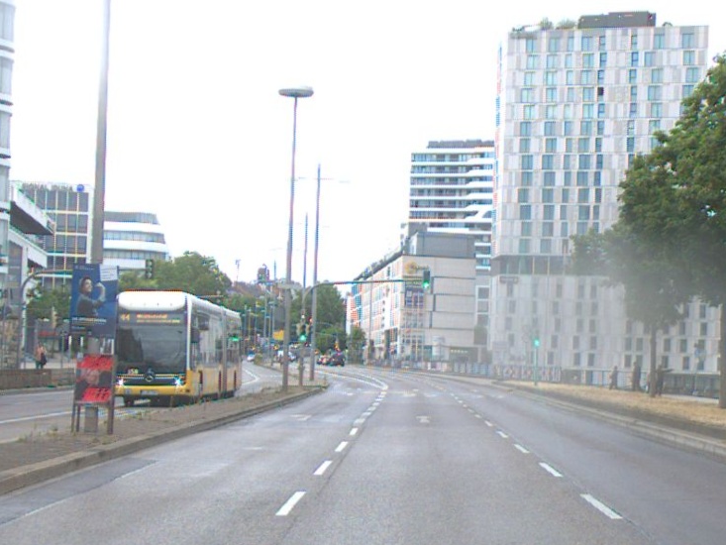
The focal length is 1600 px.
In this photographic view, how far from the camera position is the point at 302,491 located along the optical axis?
19653 mm

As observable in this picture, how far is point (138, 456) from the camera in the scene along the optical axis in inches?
1020

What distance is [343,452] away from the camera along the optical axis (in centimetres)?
2953

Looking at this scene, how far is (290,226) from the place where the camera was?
67.5 m

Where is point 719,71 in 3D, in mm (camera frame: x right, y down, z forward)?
(8112, -4347, 36207)

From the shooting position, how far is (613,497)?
1920 cm

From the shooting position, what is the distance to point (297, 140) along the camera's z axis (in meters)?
68.0

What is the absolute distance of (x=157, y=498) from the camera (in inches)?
716

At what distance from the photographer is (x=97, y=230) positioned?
2740 centimetres

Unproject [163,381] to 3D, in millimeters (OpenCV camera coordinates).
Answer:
(-6190, 3239, 50129)

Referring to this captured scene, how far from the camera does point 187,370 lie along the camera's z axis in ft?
164
